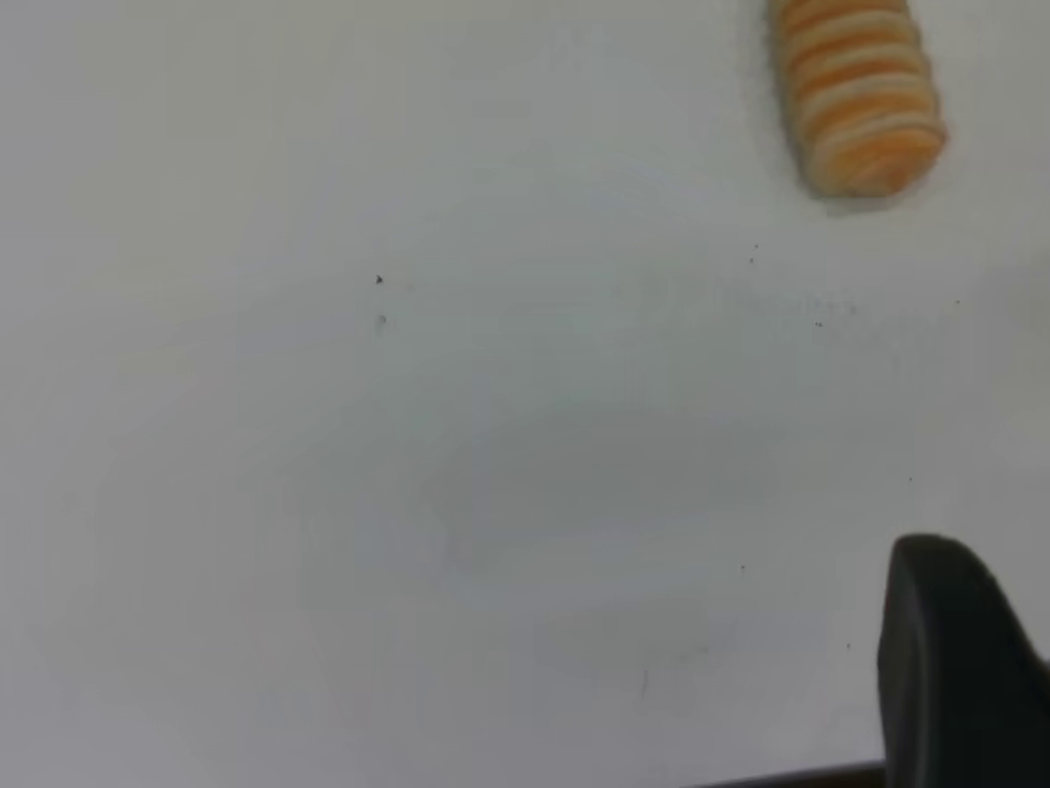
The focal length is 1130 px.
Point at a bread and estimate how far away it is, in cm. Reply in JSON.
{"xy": [855, 59], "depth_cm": 48.6}
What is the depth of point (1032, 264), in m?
0.482
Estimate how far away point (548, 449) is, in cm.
45.7
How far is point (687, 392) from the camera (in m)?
0.465
